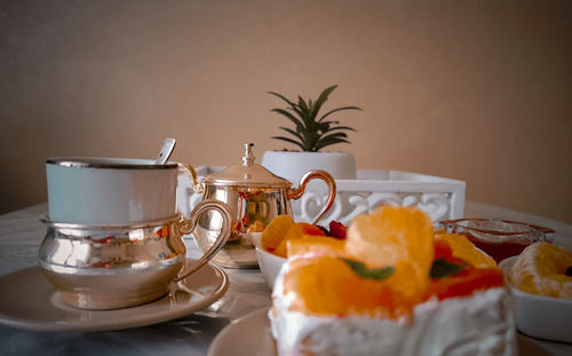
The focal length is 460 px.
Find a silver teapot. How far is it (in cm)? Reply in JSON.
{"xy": [249, 205], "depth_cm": 36.7}
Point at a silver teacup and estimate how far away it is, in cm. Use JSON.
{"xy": [126, 258], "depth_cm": 25.7}
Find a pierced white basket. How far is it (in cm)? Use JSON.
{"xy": [360, 196], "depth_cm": 52.2}
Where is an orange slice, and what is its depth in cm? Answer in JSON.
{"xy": [340, 290], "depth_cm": 18.6}
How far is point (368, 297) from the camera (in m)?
0.186
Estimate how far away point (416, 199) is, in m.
0.520
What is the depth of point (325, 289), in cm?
18.7
